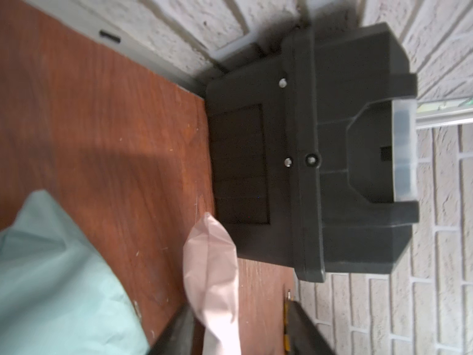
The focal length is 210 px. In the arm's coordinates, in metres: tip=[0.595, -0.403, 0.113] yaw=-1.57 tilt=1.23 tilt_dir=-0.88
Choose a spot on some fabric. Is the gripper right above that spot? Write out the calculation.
Fabric: at (43, 311)
Spot straight below the gripper: (118, 287)
Gap right in the image ≈ -0.045 m
Gap up in the image ≈ 0.003 m
Image right, in the arm's axes = (cos(yaw), sin(yaw)) = (cos(-1.57), sin(-1.57)) = (0.001, -1.000)
Image up, in the arm's axes = (-sin(yaw), cos(yaw)) = (1.000, 0.001)
Move = gap right × image right + gap up × image up = -0.045 × (0.001, -1.000) + 0.003 × (1.000, 0.001) = (0.003, 0.045) m
New position = tip + move = (0.595, -0.403) + (0.003, 0.045) = (0.598, -0.358) m
Distance to move = √(0.003² + 0.045²) = 0.045 m
Lined up (within 0.02 m)? 0.045 ≥ 0.02, so no
